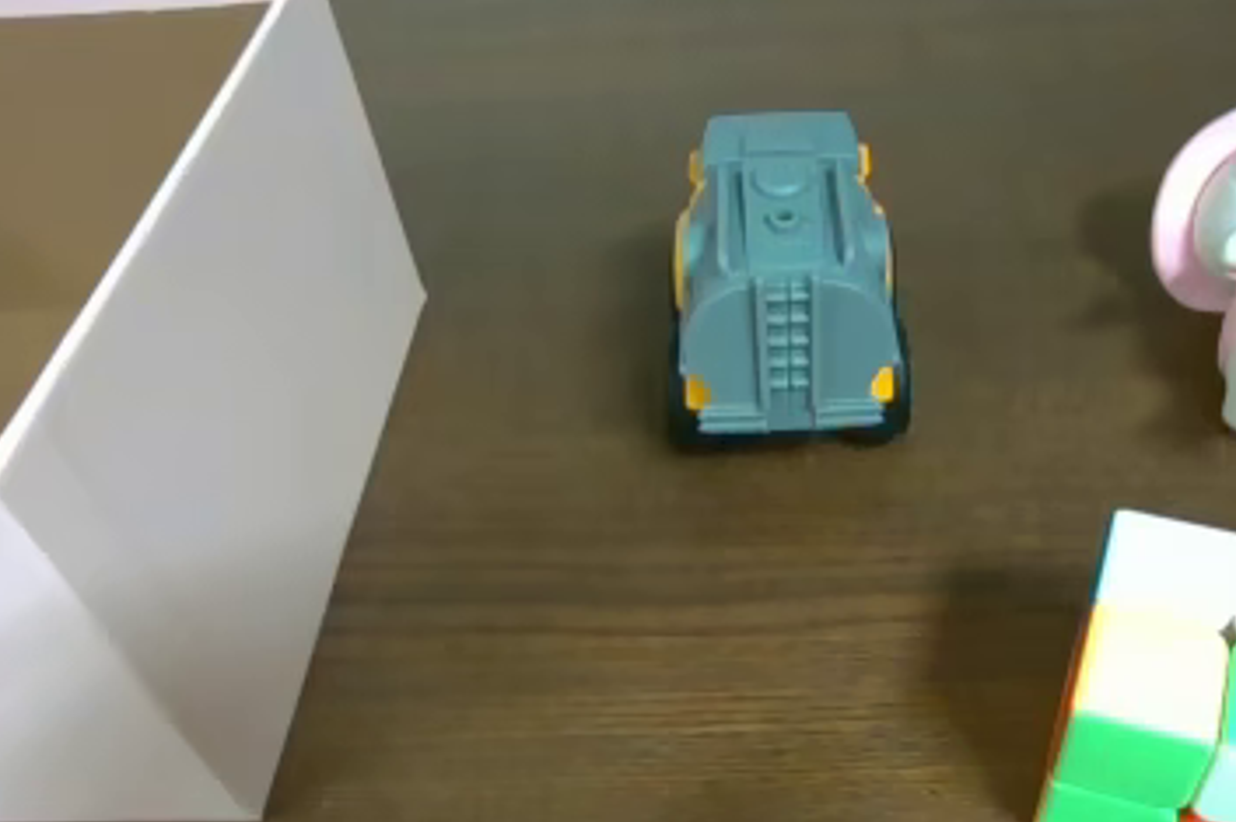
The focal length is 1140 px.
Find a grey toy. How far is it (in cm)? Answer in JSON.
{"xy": [793, 365], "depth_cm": 26.8}
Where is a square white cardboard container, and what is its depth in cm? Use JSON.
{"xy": [47, 288], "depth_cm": 35.6}
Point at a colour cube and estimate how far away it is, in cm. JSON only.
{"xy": [1220, 708], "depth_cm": 19.3}
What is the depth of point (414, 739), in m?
0.254
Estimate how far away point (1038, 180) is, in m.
0.394
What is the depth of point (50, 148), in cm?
31.7
